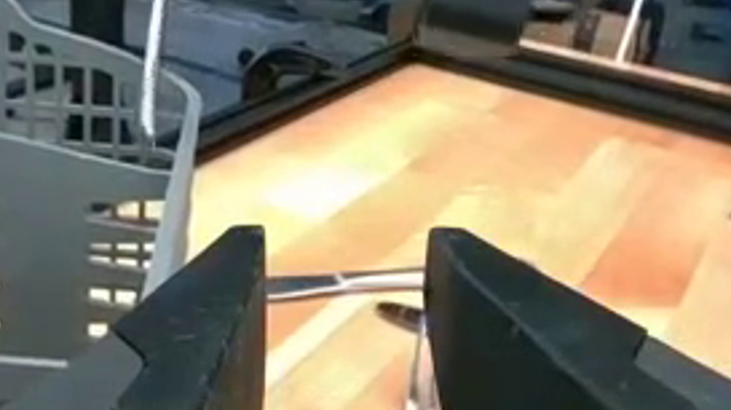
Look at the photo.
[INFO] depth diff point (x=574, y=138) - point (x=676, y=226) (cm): 12.4
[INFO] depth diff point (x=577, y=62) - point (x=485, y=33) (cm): 56.1
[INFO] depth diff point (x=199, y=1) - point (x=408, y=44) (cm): 301.3
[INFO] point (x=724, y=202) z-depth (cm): 61.7
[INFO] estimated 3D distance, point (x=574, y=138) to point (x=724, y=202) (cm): 12.2
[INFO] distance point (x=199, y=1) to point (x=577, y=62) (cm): 324.2
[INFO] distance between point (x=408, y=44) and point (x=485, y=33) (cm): 55.1
